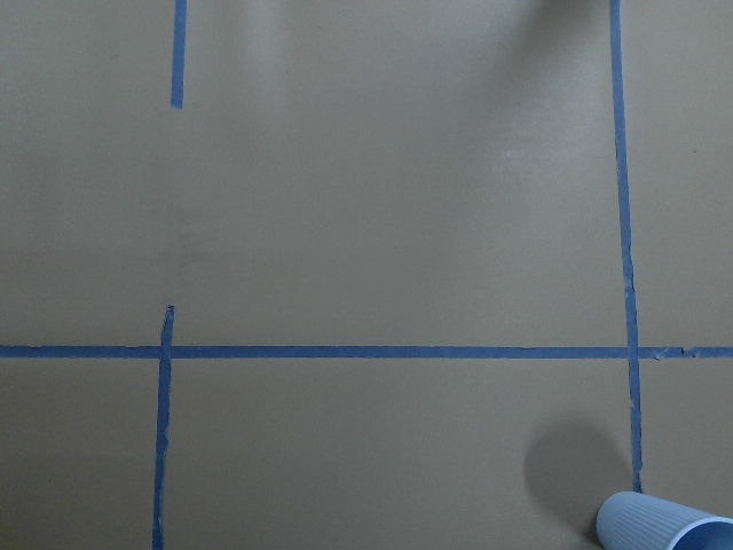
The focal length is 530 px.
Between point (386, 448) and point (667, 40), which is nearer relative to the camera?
point (386, 448)

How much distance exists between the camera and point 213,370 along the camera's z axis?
435mm

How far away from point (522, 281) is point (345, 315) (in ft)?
0.520

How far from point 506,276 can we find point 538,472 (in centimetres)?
16.8

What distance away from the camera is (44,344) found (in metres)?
0.425

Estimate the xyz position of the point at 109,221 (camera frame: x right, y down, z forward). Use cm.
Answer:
(-21.3, -4.7, 43.9)

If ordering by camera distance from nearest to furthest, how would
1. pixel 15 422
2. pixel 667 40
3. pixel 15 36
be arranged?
1. pixel 15 422
2. pixel 15 36
3. pixel 667 40

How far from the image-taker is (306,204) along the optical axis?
45.6 cm

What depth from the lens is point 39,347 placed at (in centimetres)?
42.5

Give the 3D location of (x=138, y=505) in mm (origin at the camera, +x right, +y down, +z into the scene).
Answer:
(-180, 179, 419)

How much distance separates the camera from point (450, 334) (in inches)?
17.96

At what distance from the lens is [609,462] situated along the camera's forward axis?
1.500ft

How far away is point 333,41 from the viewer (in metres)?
0.473

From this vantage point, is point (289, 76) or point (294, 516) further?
point (289, 76)

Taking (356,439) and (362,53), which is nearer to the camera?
(356,439)

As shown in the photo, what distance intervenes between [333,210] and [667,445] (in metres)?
0.355

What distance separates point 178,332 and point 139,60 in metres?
0.236

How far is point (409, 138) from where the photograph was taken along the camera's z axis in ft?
1.544

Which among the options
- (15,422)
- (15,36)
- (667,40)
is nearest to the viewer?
(15,422)

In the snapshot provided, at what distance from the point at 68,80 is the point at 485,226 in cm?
37.6

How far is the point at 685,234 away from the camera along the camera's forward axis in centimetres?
48.5

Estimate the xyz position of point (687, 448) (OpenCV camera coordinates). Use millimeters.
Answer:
(281, 149, 465)

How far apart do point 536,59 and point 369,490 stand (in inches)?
16.12
